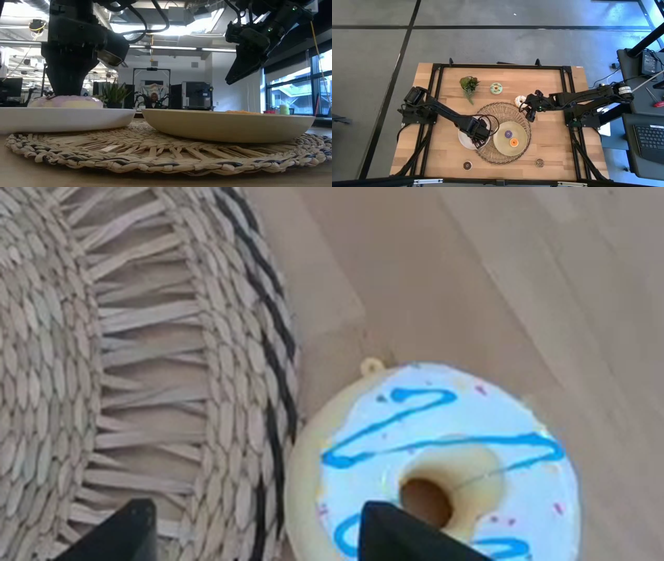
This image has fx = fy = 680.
| the surface at x=75, y=445 depth | 8.1 in. |
| the surface at x=358, y=227 distance from the surface at x=611, y=306 | 3.7 in. |
| the surface at x=354, y=198 range from camera | 10.5 in. |
| further back: the surface at x=234, y=528 or the surface at x=611, y=306 | The surface at x=611, y=306. |
| the surface at x=358, y=227 observed depth | 10.3 in. |
| real distance the surface at x=75, y=445 to the surface at x=279, y=557 | 2.9 in. |
| the surface at x=279, y=557 or the surface at x=84, y=190 nearer camera | The surface at x=279, y=557. |
